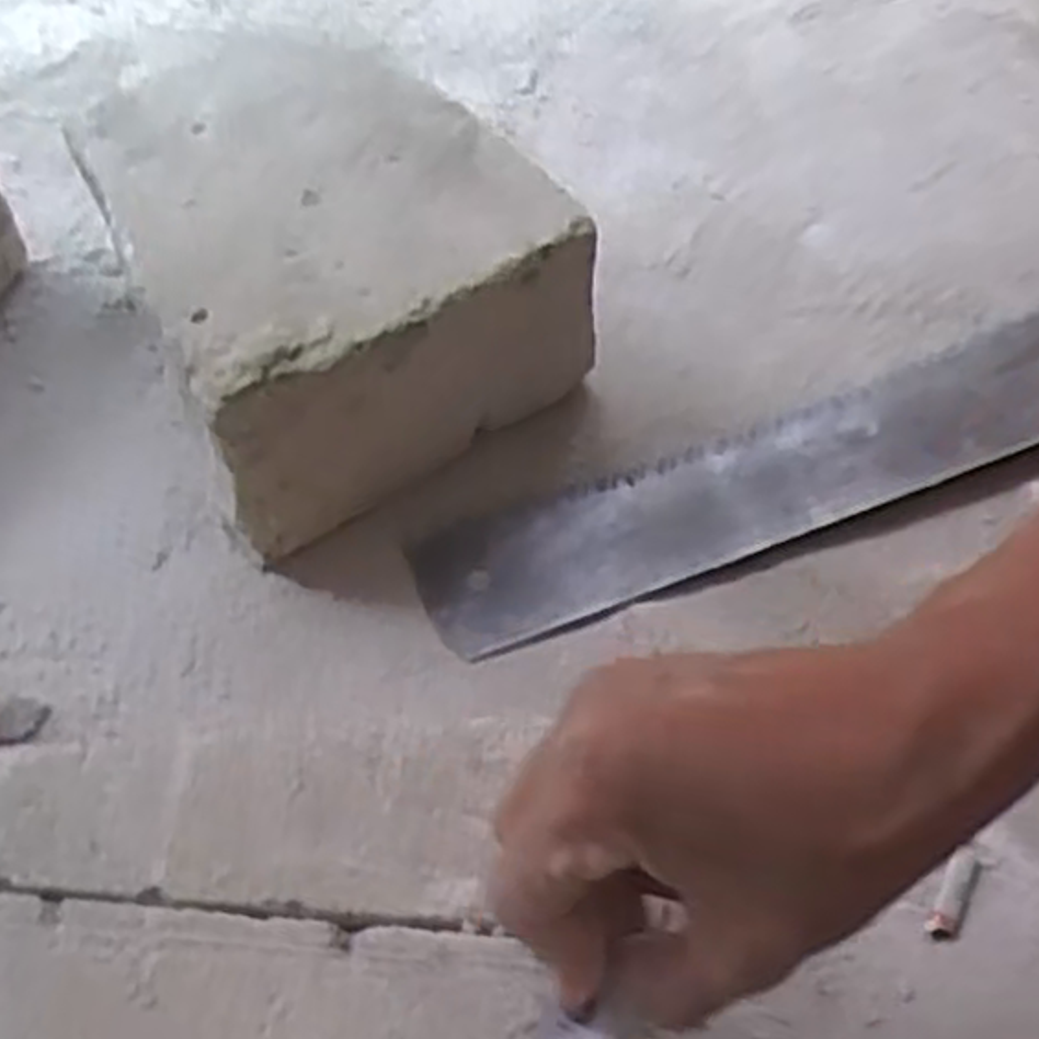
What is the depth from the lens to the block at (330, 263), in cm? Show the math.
Edges: (205, 38), (424, 475)
Real span parallel to the image plane ≈ 21.3 cm
Span in pixels = sqrt((424 - 205)^2 + (475 - 38)^2) = 489 px
Focal length ≈ 1320 px
Distance = focal length * real span / span in pixels = 1320 * 21.3 / 489 = 57.5 cm
